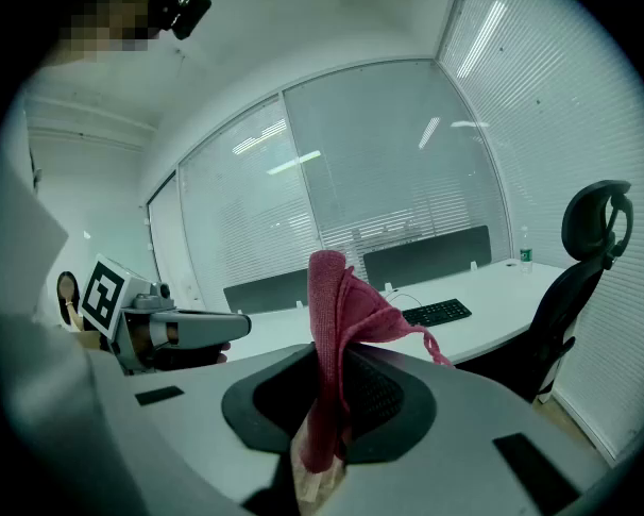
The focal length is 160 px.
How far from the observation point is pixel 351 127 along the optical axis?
0.870 metres

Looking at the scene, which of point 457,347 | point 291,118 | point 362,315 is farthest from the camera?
point 291,118

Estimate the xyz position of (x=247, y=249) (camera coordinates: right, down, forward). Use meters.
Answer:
(-0.552, -0.065, 1.130)

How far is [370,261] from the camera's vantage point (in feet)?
2.921

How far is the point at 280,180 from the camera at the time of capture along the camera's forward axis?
1015 mm

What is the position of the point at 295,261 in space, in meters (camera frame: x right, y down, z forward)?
(-0.170, 0.021, 1.039)

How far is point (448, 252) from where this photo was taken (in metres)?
0.773

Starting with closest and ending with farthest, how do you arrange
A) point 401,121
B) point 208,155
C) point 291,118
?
point 401,121
point 291,118
point 208,155

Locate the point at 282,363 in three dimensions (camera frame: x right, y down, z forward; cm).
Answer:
(-2.1, 5.3, 7.1)

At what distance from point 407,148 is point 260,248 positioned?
116.0 centimetres

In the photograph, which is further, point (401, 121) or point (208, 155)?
point (208, 155)

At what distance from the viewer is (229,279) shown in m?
1.206

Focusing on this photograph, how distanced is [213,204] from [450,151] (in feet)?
5.829

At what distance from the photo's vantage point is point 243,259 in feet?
3.757

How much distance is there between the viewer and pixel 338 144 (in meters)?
0.903

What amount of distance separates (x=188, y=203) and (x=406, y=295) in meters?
1.940

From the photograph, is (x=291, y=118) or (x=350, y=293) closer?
(x=350, y=293)

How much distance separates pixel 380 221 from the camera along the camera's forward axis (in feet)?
2.934

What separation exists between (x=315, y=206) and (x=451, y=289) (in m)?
0.886

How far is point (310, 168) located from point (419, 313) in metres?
1.000

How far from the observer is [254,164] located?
3.464ft

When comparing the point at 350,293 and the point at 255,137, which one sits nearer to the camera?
the point at 350,293

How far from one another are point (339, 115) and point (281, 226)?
85.3 centimetres
